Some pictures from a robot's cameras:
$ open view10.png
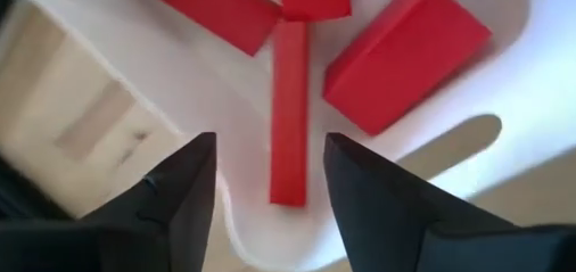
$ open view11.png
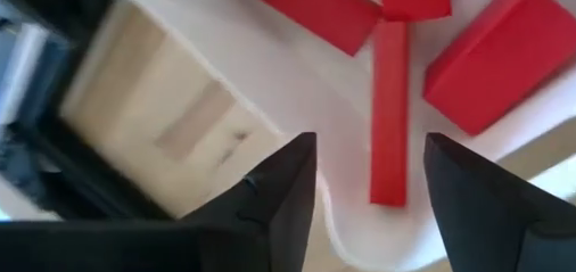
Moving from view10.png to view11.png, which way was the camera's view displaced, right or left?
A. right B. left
B
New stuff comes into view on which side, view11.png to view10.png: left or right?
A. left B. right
B
